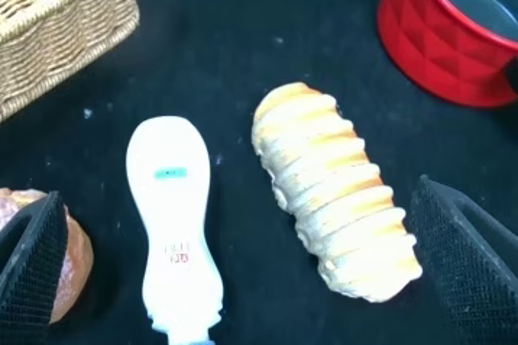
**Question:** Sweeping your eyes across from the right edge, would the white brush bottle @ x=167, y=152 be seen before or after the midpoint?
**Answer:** after

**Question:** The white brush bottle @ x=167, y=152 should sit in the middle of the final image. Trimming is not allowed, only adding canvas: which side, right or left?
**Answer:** left

